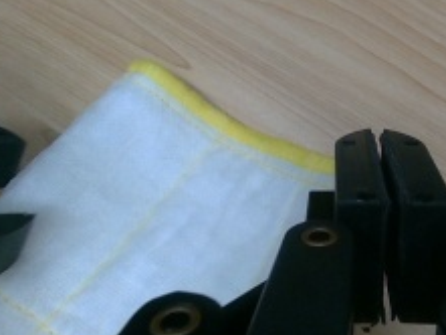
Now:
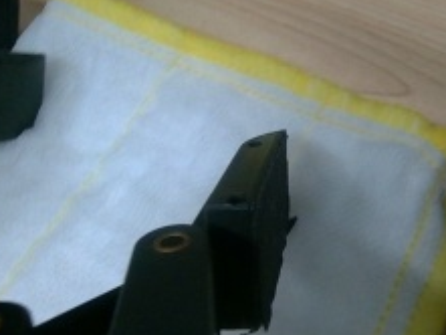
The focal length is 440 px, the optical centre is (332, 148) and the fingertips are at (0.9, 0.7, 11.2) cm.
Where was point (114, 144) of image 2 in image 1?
[164, 195]
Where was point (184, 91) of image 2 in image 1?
[222, 164]
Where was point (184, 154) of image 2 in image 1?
[215, 212]
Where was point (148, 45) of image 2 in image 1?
[202, 125]
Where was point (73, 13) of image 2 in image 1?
[152, 87]
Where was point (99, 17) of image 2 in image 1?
[172, 97]
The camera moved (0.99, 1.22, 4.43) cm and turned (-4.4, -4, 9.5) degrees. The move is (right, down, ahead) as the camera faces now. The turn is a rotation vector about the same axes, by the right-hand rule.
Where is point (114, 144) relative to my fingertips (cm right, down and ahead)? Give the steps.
In image 1: (164, 195)
Lens distortion: small
With the camera's turn undone = (164, 195) rotated by (4.4, 4, -9.5) degrees = (206, 184)
Shift in x = 206 − 114 = 92 px
Pixels from centre = 206 − 332 = -126 px
Depth = (focal length × move right − pixels from centre × move ahead) / shift = (440 × 0.99 − (-126) × 4.43) / 92 = (435.6 − (-558.18)) / 92 = 993.78 / 92 = 10.8 cm
Right of the camera = (x − centre x) × depth / focal length = (114 − 332) × 10.8 / 440 = -5.4 cm
Down from the camera = (y − centre y) × depth / focal length = (144 − 148) × 10.8 / 440 = -0.1 cm
From the fingertips = (right, down, depth) − fingertips = (-5.4, -0.1, 10.8) − (0.9, 0.7, 11.2) = (-6.3, -0.8, -0.4) cm
Would the fingertips close on that exact spot? no
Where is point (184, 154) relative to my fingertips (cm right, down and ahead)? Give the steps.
In image 1: (215, 212)
Lens distortion: small
With the camera's turn undone = (215, 212) rotated by (4.4, 4, -9.5) degrees = (257, 193)
Shift in x = 257 − 184 = 73 px
Pixels from centre = 257 − 332 = -75 px
Depth = (focal length × move right − pixels from centre × move ahead) / shift = (440 × 0.99 − (-75) × 4.43) / 73 = (435.6 − (-332.25)) / 73 = 767.85 / 73 = 10.5 cm
Right of the camera = (x − centre x) × depth / focal length = (184 − 332) × 10.5 / 440 = -3.5 cm
Down from the camera = (y − centre y) × depth / focal length = (154 − 148) × 10.5 / 440 = 0.1 cm
From the fingertips = (right, down, depth) − fingertips = (-3.5, 0.1, 10.5) − (0.9, 0.7, 11.2) = (-4.4, -0.6, -0.7) cm
Would the fingertips close on that exact spot? maybe
